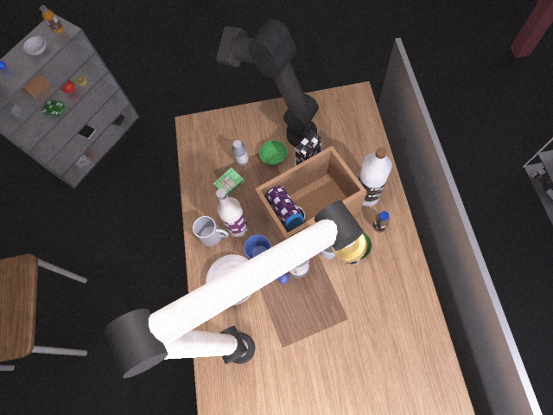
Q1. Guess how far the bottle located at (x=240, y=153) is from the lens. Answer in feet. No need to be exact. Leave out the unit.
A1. 5

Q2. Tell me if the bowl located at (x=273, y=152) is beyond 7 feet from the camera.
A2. Nope

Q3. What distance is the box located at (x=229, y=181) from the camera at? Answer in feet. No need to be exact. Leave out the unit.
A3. 5

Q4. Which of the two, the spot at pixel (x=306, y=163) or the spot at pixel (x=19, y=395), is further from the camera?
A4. spot at pixel (x=19, y=395)

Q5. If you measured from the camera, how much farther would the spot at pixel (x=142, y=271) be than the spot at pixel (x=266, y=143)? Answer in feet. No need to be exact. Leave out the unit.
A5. 2

